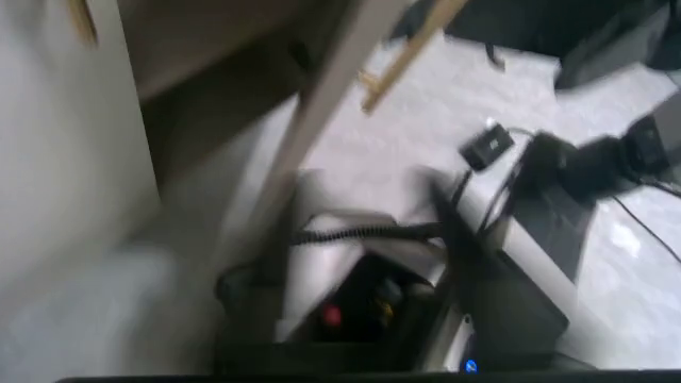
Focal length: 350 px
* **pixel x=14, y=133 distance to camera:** 0.26 m
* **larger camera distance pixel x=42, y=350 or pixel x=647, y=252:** pixel x=647, y=252
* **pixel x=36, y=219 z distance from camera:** 0.36 m
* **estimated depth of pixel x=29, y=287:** 0.45 m
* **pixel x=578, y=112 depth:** 1.50 m
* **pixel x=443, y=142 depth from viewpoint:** 1.10 m
